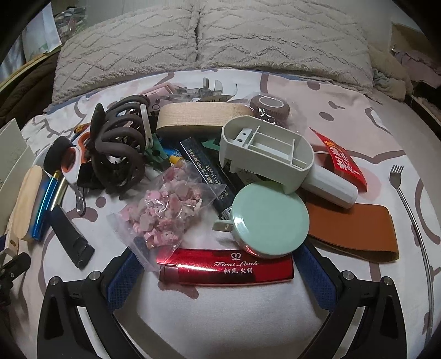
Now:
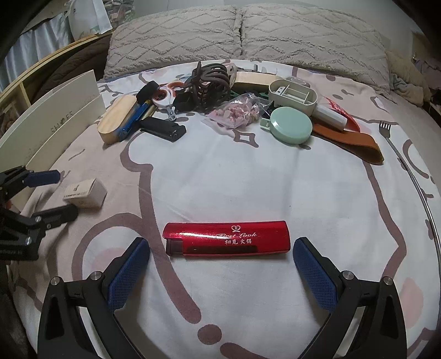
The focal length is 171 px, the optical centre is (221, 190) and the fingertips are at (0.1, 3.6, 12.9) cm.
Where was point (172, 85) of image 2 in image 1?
[84, 138]
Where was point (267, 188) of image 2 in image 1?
out of view
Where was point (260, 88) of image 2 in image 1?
[208, 130]
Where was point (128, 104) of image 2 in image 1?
[35, 182]
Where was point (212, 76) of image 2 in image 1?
[113, 136]
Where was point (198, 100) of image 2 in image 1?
[105, 177]
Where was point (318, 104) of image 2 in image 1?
[314, 165]
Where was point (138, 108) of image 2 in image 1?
[47, 187]
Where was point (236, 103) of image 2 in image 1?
[158, 194]
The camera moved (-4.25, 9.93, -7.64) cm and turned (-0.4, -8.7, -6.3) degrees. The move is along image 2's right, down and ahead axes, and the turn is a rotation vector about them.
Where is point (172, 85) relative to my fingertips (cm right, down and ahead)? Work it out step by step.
Same point in image 1: (84, 138)
Lens distortion: too large to triangulate
Estimated depth ≈ 24.1 cm
Right of the camera ≈ -8.3 cm
Down from the camera ≈ -17.8 cm
Offset = (right, down, depth) − fingertips = (-8.3, -17.8, 24.1) − (0.1, 3.6, 12.9) = (-8.4, -21.4, 11.2) cm
Between the fingers? no
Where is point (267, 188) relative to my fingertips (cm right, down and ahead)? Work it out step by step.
Same point in image 1: out of view, so can't triangulate
Estimated depth ≈ 12.7 cm
Right of the camera = (x − centre x) × depth / focal length = (267 − 221) × 12.7 / 171 = 3.4 cm
Down from the camera = (y − centre y) × depth / focal length = (188 − 190) × 12.7 / 171 = -0.1 cm
Offset = (right, down, depth) − fingertips = (3.4, -0.1, 12.7) − (0.1, 3.6, 12.9) = (3.3, -3.7, -0.2) cm
Between the fingers? no
